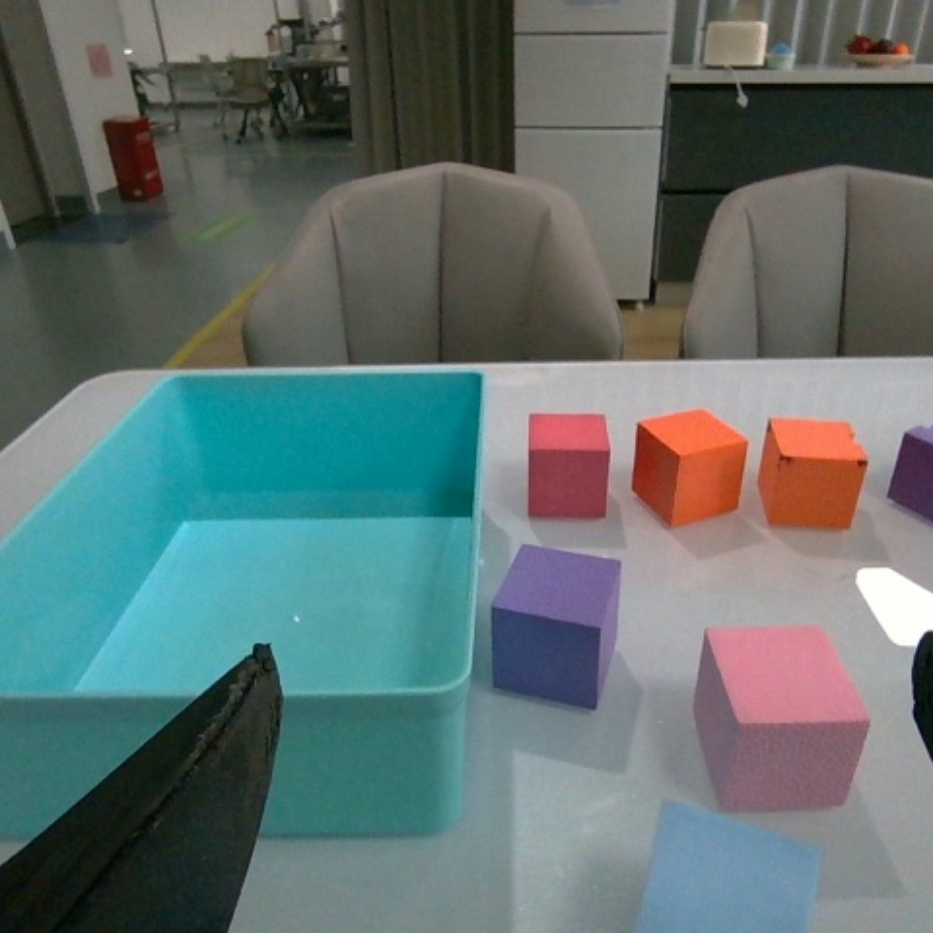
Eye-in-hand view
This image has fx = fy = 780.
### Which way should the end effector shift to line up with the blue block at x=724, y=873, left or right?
Right

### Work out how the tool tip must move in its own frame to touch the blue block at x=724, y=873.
7.0 cm to the right, 19.1 cm down and 9.0 cm forward

